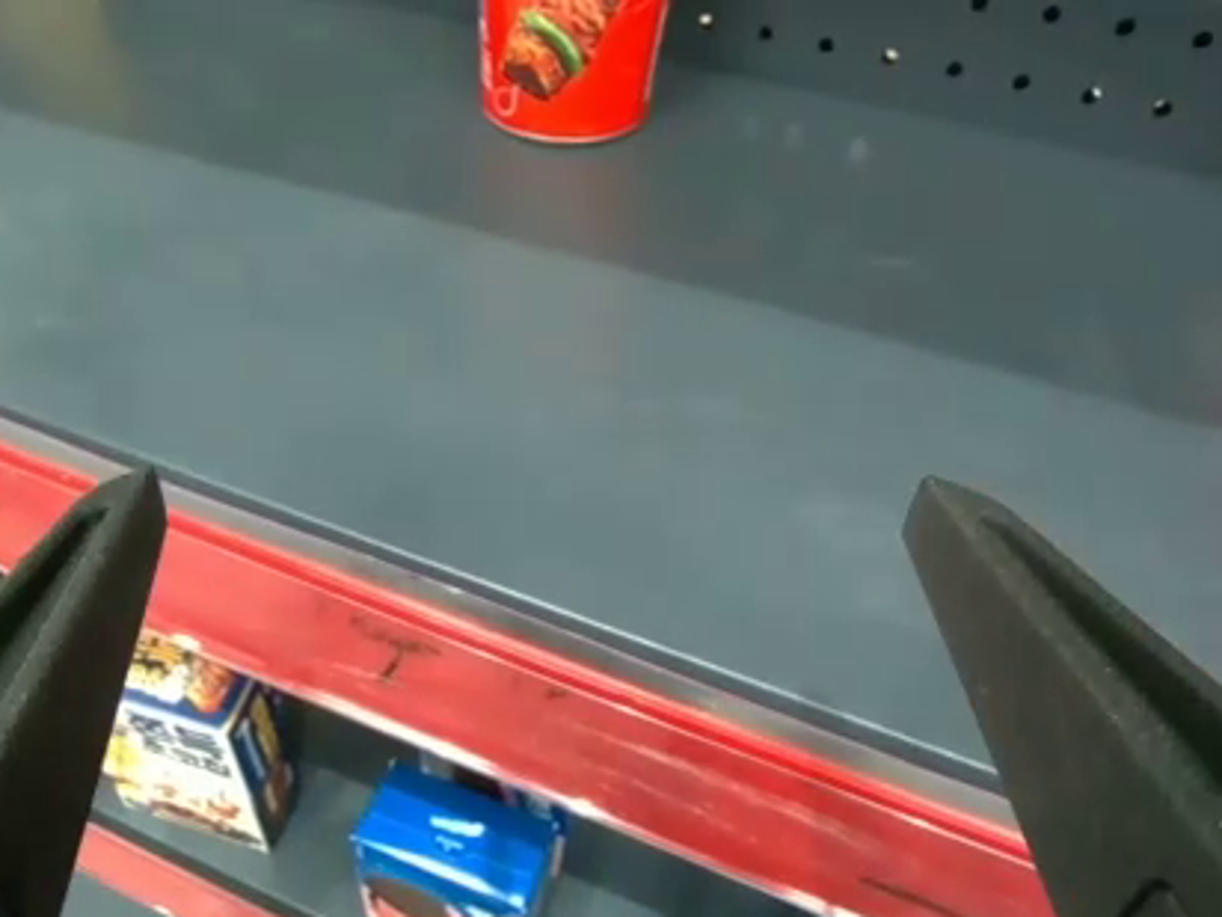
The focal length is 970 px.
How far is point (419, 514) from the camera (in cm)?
26.5
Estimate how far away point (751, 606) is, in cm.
25.0
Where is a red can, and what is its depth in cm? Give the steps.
Pixel: (567, 48)
Endpoints: (481, 71), (654, 71)
Span in the image = 654 - 481 = 173 px
Actual span: about 6.7 cm
Depth = focal length * actual span / span in the image = 970 * 6.7 / 173 = 37.6 cm
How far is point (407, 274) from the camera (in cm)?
32.9
